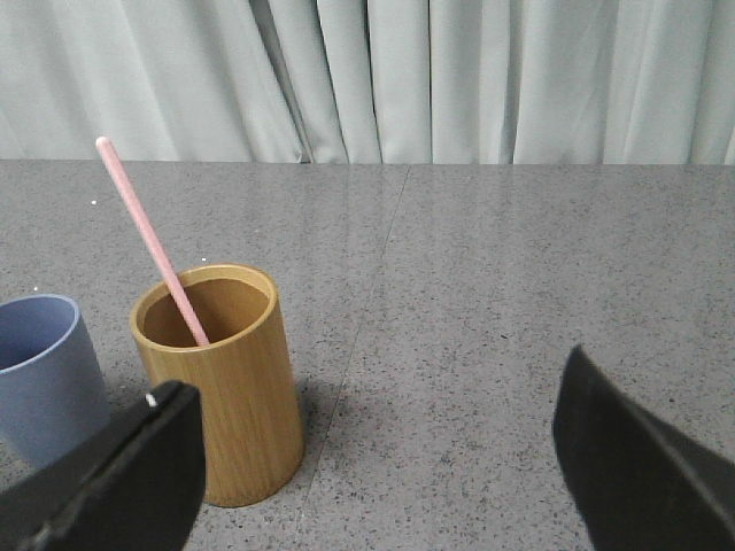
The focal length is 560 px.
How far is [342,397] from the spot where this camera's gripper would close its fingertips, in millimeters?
320

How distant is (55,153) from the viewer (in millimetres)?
896

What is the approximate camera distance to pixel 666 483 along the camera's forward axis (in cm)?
7.6

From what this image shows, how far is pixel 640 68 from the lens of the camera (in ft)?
2.205

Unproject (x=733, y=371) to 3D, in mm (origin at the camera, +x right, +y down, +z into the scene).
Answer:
(274, 81, 423)

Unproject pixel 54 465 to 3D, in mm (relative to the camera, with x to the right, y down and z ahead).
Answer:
(-45, 29, 83)

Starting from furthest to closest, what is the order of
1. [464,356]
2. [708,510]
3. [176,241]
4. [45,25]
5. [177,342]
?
[45,25], [176,241], [464,356], [177,342], [708,510]

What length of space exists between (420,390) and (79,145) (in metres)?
0.718

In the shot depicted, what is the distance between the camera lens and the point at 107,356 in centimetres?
49.0

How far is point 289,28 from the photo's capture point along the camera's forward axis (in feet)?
2.333

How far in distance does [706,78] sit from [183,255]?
2.099 feet

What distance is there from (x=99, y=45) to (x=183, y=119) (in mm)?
147

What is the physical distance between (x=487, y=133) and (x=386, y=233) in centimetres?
23.4

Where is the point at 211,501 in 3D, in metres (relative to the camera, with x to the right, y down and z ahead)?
(-0.095, 0.149, 0.356)

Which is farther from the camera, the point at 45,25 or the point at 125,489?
the point at 45,25

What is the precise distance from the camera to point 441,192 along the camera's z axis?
707 mm

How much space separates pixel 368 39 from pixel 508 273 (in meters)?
0.368

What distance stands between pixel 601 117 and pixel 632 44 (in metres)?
0.091

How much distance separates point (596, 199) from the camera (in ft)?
2.170

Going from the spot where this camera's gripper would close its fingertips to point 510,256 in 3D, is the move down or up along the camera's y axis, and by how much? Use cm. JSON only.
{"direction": "up", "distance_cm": 3.8}

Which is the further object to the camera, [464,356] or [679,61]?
[679,61]

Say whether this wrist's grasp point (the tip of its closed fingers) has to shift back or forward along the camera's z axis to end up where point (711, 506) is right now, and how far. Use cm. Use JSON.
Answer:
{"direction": "back", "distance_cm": 4.9}

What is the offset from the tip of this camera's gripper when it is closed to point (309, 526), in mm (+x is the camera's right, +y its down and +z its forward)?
(-36, 127, 226)

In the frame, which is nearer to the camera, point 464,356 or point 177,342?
point 177,342

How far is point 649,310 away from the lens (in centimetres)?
48.8

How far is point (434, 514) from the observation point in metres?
0.343

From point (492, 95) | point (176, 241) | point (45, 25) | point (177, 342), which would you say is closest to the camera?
point (177, 342)
